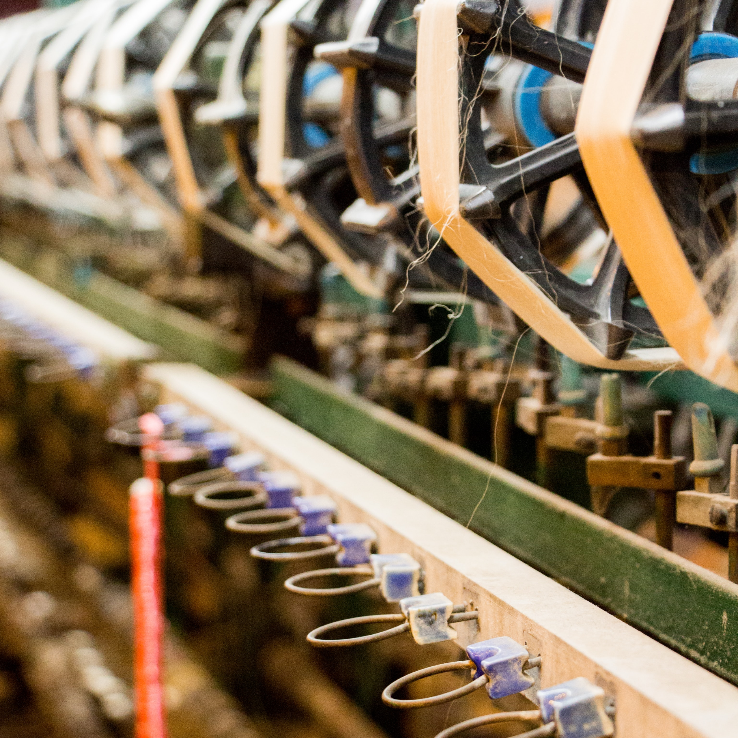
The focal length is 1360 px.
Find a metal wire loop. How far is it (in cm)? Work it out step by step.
Pixel: (441, 670)
Endpoints: (383, 700), (539, 657)
Span in pixels = √((539 - 383)² + (700 - 657)²) = 162 px
Real span ≈ 6.5 cm
Depth = focal length × real span / span in pixels = 1360 × 6.5 / 162 = 54.6 cm
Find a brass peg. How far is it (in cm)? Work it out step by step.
Pixel: (705, 451)
Endpoints: (700, 402), (709, 492)
Span in pixels = √((709 - 700)² + (492 - 402)²) = 90 px
Real span ≈ 4.3 cm
Depth = focal length × real span / span in pixels = 1360 × 4.3 / 90 = 65.0 cm
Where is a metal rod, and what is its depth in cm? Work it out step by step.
Pixel: (663, 494)
Endpoints: (662, 410), (668, 549)
Span in pixels = √((668 - 662)² + (549 - 410)²) = 139 px
Real span ≈ 7.1 cm
Depth = focal length × real span / span in pixels = 1360 × 7.1 / 139 = 69.5 cm
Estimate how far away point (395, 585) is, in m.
0.640
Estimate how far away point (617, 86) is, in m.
0.500
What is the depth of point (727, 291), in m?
0.522
